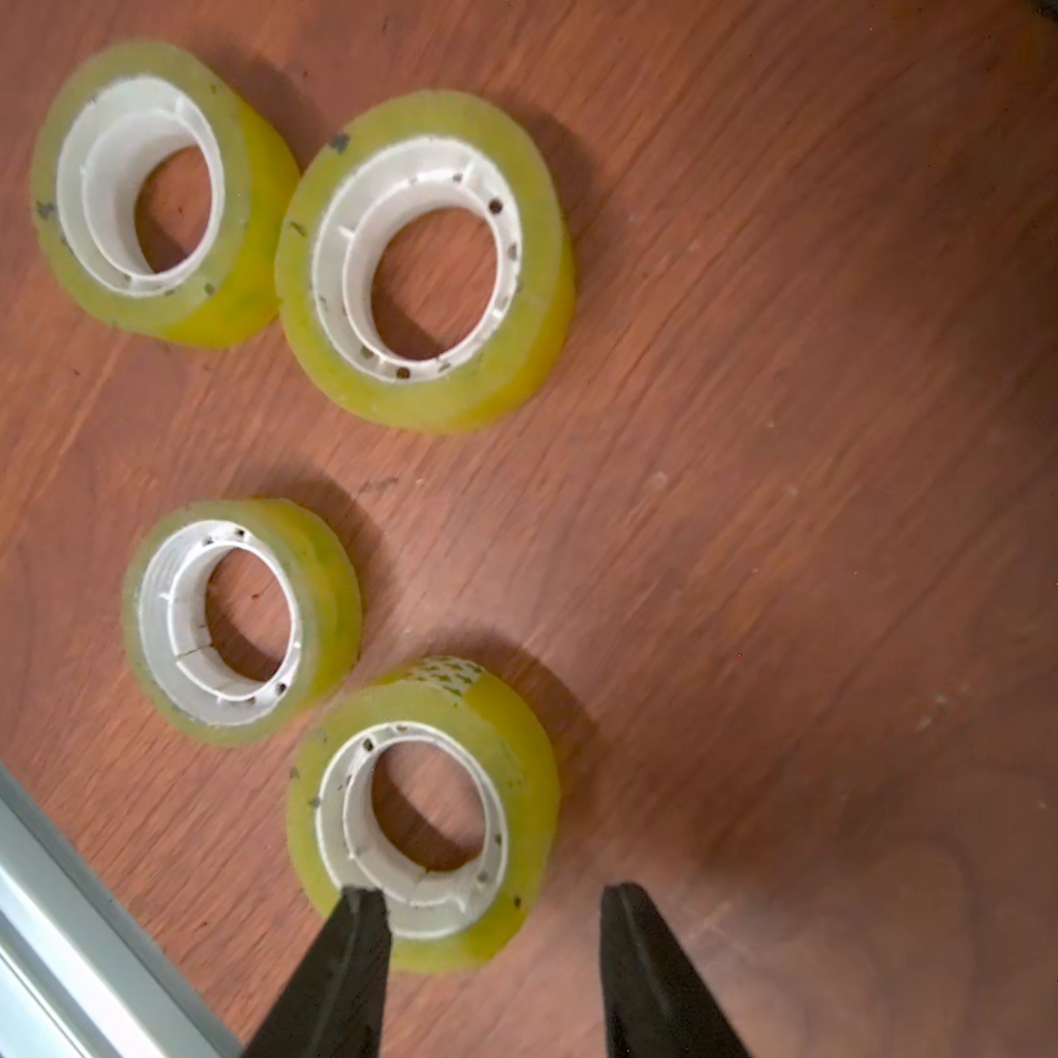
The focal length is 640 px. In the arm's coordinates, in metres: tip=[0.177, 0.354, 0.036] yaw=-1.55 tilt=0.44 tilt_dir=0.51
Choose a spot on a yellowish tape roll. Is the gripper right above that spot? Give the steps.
Yellowish tape roll: pixel (448, 705)
Going straight down, the gripper lands at: (525, 890)
Gap right in the image ≈ -0.012 m
Gap up in the image ≈ 0.028 m
Image right, in the arm's axes = (cos(yaw), sin(yaw)) = (cos(-1.55), sin(-1.55)) = (0.021, -1.000)
Image up, in the arm's axes = (-sin(yaw), cos(yaw)) = (1.000, 0.021)
Move = gap right · image right + gap up · image up = -0.012 · (0.021, -1.000) + 0.028 · (1.000, 0.021) = (0.028, 0.013) m
New position = tip + move = (0.177, 0.354) + (0.028, 0.013) = (0.205, 0.367) m
Length of the move = √(0.028² + 0.013²) = 0.031 m
Lined up (within 0.02 m)? 0.031 ≥ 0.02, so no
